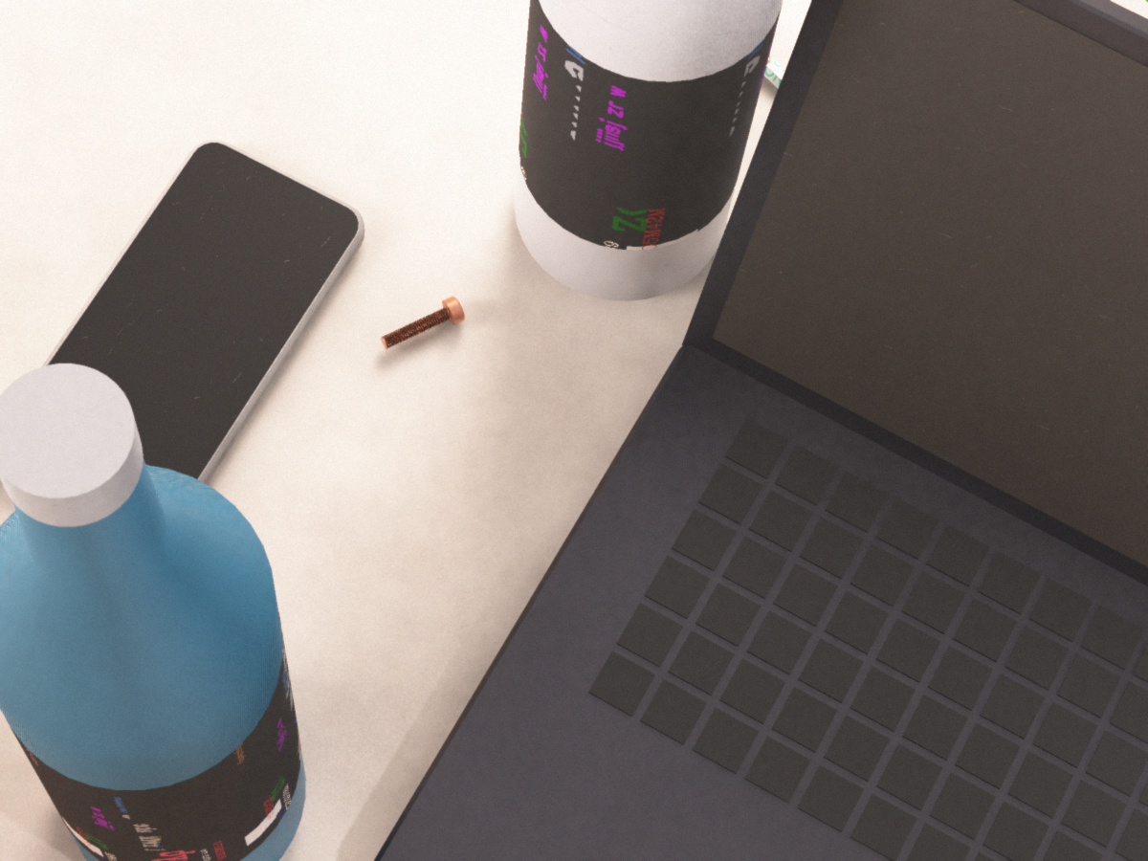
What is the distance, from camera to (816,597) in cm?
80.4

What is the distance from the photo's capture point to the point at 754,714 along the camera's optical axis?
788mm

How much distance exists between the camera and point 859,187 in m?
0.76

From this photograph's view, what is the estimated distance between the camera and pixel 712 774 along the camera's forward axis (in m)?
0.78

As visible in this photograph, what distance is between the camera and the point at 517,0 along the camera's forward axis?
0.90 m

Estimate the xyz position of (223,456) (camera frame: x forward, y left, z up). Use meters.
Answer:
(0.821, 0.118, -0.009)

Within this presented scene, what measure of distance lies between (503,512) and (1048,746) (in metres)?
0.20

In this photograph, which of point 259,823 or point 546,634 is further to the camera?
point 546,634

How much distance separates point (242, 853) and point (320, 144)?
270 millimetres

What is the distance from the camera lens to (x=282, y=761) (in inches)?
27.39

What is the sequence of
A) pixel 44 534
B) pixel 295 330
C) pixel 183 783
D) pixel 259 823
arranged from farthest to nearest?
pixel 295 330
pixel 259 823
pixel 183 783
pixel 44 534

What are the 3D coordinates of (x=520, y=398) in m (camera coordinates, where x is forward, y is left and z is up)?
(0.839, 0.018, 0.011)

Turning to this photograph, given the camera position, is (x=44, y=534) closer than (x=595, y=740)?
Yes

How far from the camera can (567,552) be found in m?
0.81

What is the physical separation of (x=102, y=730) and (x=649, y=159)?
27.0 cm

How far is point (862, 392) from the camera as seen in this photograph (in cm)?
81.4

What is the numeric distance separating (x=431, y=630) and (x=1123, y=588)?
23.0cm
